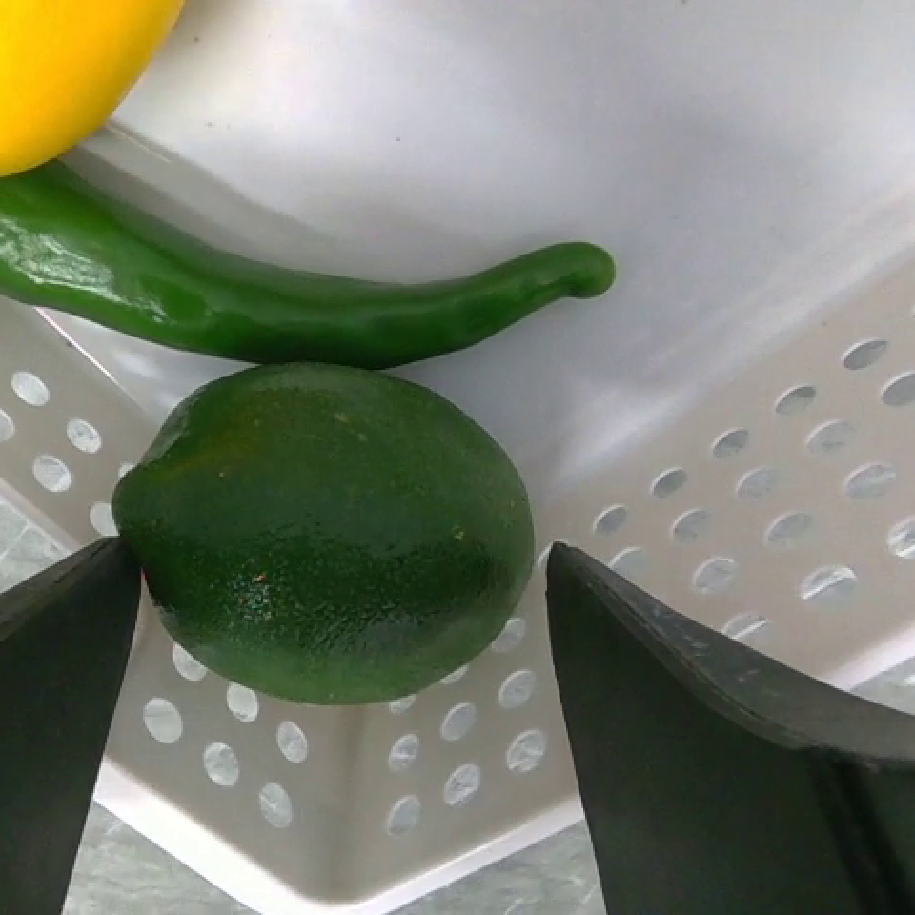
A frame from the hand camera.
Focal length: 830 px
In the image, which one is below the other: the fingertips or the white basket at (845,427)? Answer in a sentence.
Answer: The fingertips appear below the white basket at (845,427) in the image.
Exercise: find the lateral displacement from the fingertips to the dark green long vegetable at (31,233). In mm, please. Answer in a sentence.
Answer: That's 55 mm left.
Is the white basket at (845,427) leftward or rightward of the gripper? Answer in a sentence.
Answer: The answer is right.
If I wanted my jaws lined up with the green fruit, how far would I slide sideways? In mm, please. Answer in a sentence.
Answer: My estimate is 2 mm left.
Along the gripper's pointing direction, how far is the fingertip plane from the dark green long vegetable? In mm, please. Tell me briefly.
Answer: 42 mm ahead.
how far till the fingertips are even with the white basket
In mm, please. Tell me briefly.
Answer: Roughly 24 mm.
